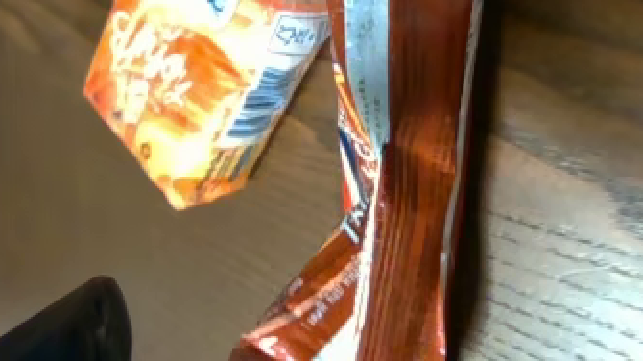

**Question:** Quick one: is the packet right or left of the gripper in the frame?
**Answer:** left

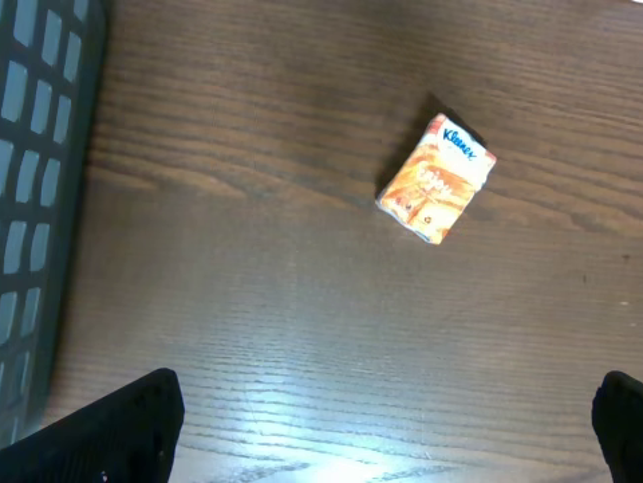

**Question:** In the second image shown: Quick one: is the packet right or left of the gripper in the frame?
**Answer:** right

